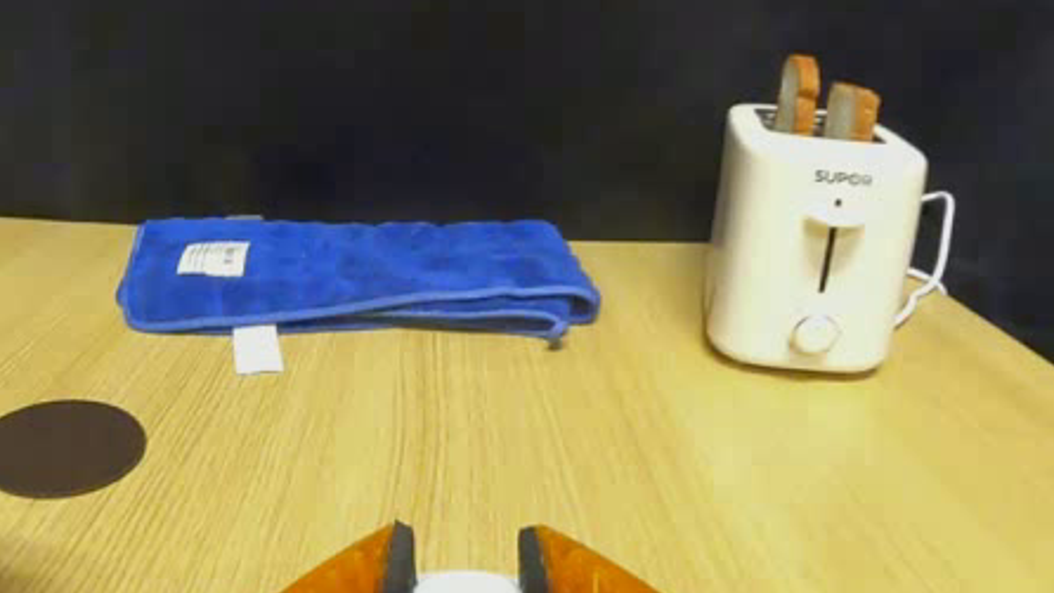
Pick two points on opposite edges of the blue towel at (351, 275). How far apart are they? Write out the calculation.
True size ≈ 34.4 cm
Edges: (126, 272), (587, 280)
Apparent size = √((587 - 126)² + (280 - 272)²) = 461 px
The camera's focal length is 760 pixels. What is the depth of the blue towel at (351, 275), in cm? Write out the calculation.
Depth = focal length × true size / apparent size = 760 × 34.4 / 461 = 56.7 cm
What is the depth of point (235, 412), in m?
0.391
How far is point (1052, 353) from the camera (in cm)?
59.8
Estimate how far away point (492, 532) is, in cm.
29.7
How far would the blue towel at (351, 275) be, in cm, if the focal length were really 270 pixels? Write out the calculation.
Depth = focal length × true size / apparent size = 270 × 34.4 / 461 = 20.1 cm
